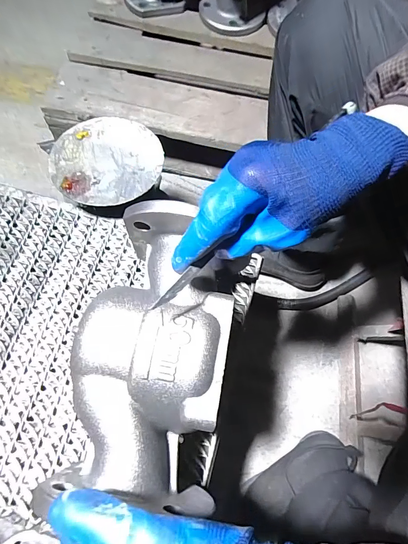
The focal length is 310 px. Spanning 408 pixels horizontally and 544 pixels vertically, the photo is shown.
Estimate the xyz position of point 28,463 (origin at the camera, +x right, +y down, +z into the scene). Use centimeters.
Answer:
(-20.1, 21.9, 35.9)

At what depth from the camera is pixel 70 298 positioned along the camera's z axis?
0.433 metres

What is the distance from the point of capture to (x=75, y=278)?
1.455 feet

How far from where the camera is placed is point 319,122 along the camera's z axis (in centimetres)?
34.6

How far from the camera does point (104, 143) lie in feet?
1.574

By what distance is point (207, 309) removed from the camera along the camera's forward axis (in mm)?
295

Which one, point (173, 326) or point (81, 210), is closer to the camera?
point (173, 326)

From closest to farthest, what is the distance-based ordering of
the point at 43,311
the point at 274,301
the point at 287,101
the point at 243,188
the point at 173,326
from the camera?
the point at 243,188
the point at 173,326
the point at 287,101
the point at 43,311
the point at 274,301

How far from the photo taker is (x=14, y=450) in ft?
1.197

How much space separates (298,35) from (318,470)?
21.76 inches

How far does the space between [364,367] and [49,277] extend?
587 millimetres

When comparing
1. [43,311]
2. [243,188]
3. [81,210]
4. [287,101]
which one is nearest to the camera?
[243,188]

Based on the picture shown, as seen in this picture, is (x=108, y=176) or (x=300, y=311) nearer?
(x=108, y=176)

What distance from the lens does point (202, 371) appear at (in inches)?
10.34

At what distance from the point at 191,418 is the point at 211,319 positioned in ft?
0.274

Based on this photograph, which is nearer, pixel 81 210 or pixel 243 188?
pixel 243 188

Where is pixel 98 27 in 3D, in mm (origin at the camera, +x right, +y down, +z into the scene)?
(-247, -571, 733)

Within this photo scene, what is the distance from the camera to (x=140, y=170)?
1.522 ft

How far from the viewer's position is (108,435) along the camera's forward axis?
26.4cm

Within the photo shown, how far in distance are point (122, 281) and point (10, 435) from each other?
8.80 inches

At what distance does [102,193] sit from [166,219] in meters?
0.178

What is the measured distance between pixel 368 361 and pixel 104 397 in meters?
0.541

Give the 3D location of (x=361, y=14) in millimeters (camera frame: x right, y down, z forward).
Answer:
(151, -247, 301)
